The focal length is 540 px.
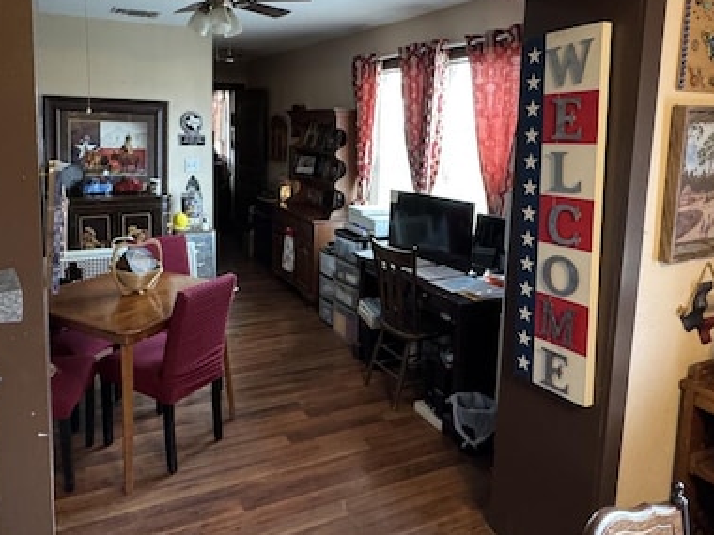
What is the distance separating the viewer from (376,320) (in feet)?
11.5

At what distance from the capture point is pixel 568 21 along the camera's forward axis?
1623 mm

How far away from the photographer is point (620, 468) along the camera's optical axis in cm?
184

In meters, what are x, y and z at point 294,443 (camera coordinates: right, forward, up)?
(-0.33, 2.80, -0.85)

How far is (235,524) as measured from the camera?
88.6 inches

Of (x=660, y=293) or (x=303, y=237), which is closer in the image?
(x=660, y=293)

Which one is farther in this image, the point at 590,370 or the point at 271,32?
the point at 271,32

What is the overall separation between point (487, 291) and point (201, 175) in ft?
9.46

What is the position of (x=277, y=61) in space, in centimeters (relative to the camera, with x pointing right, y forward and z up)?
(-97, 611, 248)

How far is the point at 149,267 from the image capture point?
266 centimetres

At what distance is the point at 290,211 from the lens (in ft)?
16.3

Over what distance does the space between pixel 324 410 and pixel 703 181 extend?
216 centimetres

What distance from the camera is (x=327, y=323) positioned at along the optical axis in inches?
172

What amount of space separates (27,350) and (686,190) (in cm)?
178

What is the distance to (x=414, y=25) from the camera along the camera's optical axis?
386 cm

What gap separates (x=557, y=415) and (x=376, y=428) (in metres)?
1.28

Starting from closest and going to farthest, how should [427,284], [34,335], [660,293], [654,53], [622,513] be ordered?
[34,335] → [622,513] → [654,53] → [660,293] → [427,284]

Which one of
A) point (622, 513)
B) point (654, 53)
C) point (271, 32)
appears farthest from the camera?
point (271, 32)

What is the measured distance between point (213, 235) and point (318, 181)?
1.06 m

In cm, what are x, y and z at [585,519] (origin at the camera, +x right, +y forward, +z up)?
(70, 186, -76)

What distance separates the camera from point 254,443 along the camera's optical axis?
9.11 ft

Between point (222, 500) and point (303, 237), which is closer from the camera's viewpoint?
point (222, 500)

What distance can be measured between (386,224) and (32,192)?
3466 millimetres
